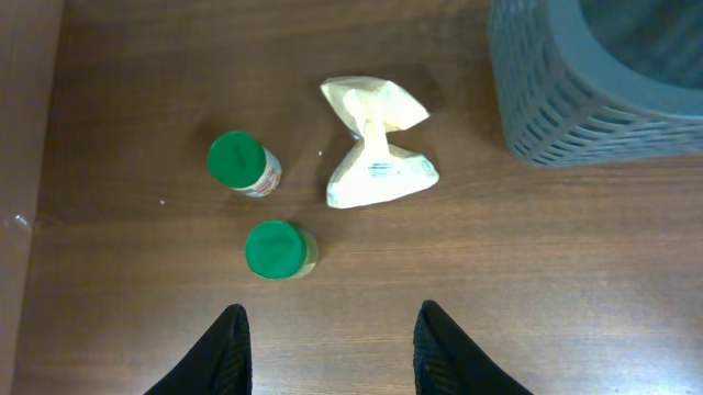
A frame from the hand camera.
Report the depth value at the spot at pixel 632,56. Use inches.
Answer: 16.8 inches.
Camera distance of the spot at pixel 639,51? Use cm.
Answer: 42.5 centimetres.
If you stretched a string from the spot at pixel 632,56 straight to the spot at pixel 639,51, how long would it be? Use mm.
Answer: 9 millimetres.
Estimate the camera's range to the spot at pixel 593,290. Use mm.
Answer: 413 millimetres.
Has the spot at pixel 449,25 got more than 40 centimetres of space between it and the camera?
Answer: Yes.
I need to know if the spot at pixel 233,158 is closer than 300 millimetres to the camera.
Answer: No.
